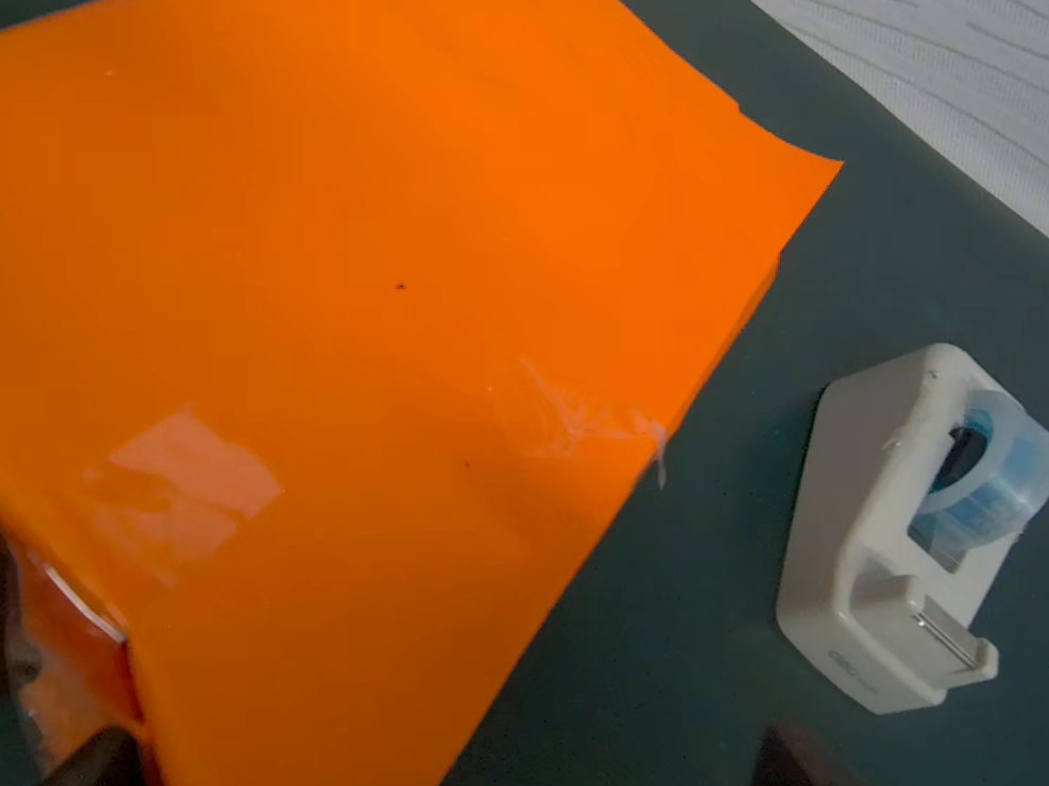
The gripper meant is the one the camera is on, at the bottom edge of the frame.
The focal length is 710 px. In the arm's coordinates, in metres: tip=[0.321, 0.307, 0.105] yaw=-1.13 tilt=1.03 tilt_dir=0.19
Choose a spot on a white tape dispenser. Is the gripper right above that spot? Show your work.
White tape dispenser: pixel (909, 527)
Going straight down, the gripper lands at: (278, 782)
Error right in the image ≈ 0.209 m
Error up in the image ≈ 0.078 m
Image right, in the arm's axes = (cos(yaw), sin(yaw)) = (cos(-1.13), sin(-1.13)) = (0.427, -0.904)
Image up, in the arm's axes = (-sin(yaw), cos(yaw)) = (0.904, 0.427)
Move = error right × image right + error up × image up = 0.209 × (0.427, -0.904) + 0.078 × (0.904, 0.427) = (0.160, -0.156) m
New position = tip + move = (0.321, 0.307) + (0.160, -0.156) = (0.481, 0.151) m
Distance to move = √(0.160² + (-0.156)²) = 0.223 m
Lined up (within 0.02 m)? 0.223 ≥ 0.02, so no
